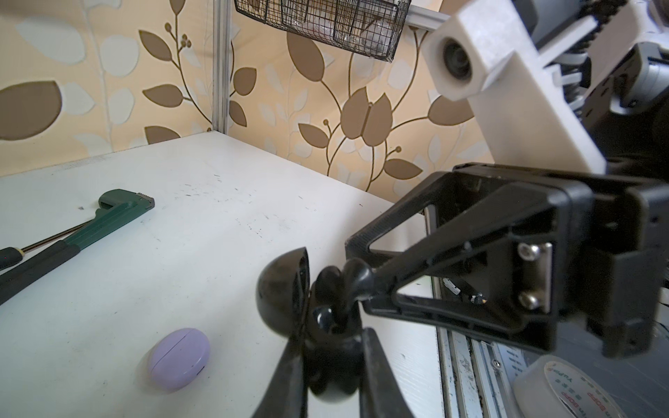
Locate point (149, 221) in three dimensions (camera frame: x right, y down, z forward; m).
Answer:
(-0.295, 0.019, 0.373)

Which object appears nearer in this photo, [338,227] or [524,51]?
[524,51]

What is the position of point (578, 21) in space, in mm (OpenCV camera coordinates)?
(98, -70, 93)

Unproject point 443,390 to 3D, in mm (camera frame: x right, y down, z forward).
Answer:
(133, 208, 285)

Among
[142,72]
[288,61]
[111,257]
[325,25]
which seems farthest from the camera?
[288,61]

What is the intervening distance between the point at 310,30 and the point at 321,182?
0.33 m

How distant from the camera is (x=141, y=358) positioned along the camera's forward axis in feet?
0.75

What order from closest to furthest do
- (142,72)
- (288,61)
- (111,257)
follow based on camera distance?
(111,257), (142,72), (288,61)

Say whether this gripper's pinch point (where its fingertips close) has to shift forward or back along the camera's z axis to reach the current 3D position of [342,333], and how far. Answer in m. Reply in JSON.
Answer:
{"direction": "back", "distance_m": 0.017}

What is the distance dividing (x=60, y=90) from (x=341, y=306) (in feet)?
2.09

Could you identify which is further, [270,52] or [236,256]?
[270,52]

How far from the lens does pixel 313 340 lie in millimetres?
74

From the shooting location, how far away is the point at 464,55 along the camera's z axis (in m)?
0.10

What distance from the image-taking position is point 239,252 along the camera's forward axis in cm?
36.9

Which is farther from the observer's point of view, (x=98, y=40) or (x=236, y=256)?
(x=98, y=40)

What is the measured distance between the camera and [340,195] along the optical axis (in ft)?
2.03

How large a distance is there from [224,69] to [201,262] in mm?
628

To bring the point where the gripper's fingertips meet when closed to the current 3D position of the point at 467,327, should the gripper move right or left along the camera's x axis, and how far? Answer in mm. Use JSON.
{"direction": "right", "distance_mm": 59}

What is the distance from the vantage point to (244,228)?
0.42 meters

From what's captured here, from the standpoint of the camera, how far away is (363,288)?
94 mm

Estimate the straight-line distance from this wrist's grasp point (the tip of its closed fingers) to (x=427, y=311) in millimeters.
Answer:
44

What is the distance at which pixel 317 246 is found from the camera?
432 millimetres

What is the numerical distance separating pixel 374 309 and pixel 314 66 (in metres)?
0.70

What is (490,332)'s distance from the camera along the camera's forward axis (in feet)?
0.33

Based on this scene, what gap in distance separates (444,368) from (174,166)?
615mm

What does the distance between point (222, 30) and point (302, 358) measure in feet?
2.79

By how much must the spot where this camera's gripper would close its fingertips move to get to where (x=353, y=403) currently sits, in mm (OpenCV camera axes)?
(21, 141, 150)
